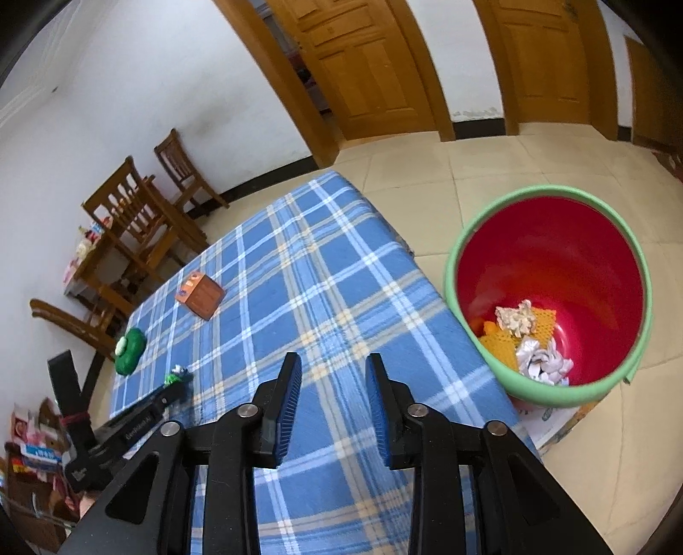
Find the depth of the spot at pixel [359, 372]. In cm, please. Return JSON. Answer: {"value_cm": 19.4}
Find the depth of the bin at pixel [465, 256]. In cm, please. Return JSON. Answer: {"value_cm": 27.1}
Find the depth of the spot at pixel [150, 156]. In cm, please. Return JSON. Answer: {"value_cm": 179.2}
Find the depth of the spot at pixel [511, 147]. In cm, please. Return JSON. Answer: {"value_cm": 109.7}
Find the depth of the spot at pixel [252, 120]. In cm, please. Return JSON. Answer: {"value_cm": 151.6}
